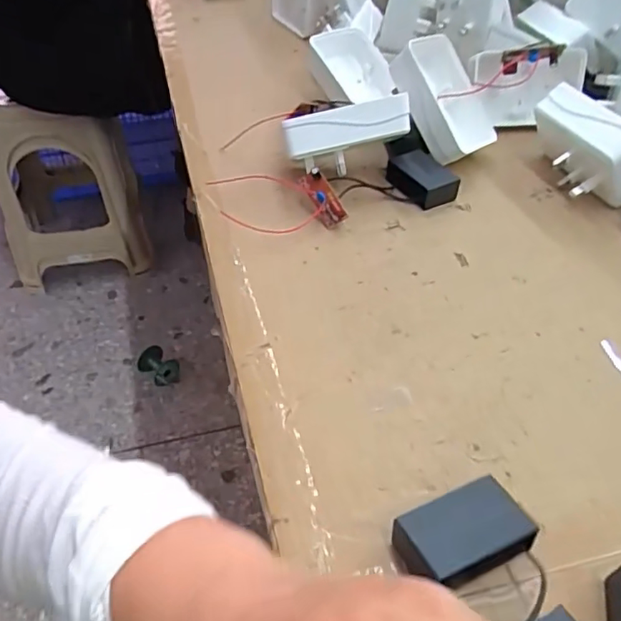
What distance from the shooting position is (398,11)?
1.711 ft

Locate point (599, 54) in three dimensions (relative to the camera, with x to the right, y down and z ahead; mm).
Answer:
(258, -229, 520)

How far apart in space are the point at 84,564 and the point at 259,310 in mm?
173

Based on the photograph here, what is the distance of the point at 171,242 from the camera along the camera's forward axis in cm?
167.3

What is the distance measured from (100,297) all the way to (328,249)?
129.0 centimetres

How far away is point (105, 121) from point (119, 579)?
1.218 m

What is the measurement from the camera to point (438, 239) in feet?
1.215

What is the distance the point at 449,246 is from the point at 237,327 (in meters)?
0.151

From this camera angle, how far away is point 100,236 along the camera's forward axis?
1405 mm

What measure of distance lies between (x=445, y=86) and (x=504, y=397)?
0.272 meters

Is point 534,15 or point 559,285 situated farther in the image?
point 534,15

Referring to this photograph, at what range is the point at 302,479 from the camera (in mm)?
243

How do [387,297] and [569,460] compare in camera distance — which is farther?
[387,297]

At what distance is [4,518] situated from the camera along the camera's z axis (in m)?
0.208

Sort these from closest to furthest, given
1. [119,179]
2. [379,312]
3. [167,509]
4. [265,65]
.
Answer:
[167,509] → [379,312] → [265,65] → [119,179]

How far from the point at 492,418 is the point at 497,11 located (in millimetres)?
405

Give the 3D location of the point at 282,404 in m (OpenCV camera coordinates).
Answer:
(-0.014, 0.047, 0.272)

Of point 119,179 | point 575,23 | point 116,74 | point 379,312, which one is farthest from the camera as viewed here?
point 119,179

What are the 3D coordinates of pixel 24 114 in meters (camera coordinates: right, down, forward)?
(-0.626, -0.427, 1.194)

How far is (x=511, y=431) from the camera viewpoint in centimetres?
26.5

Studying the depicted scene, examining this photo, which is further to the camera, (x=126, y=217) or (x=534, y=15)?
(x=126, y=217)

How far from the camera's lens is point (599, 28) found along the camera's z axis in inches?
19.98

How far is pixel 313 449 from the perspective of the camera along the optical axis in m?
0.252
